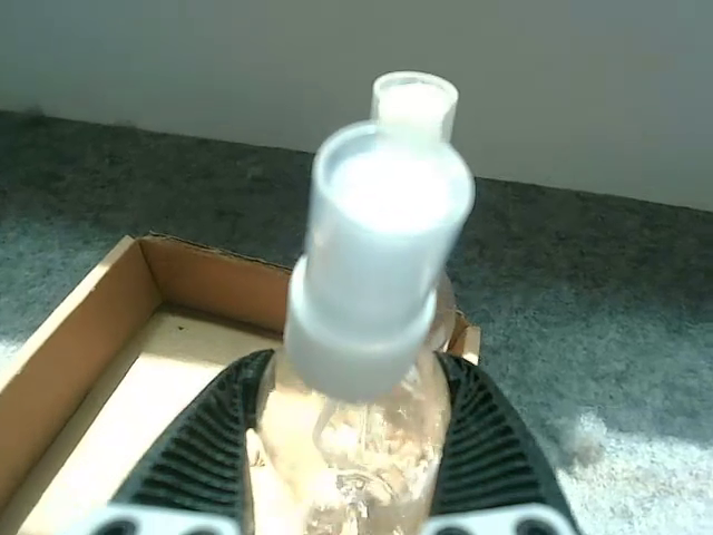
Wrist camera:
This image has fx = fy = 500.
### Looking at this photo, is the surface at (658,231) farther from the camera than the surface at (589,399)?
yes

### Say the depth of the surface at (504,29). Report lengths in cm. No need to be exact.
approx. 26 cm

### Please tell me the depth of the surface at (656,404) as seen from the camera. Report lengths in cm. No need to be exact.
approx. 23 cm

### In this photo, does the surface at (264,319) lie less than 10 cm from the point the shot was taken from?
no

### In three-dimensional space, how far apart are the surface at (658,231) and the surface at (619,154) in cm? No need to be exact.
approx. 5 cm

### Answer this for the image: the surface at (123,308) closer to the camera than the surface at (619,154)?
yes

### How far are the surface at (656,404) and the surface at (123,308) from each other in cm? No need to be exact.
approx. 24 cm

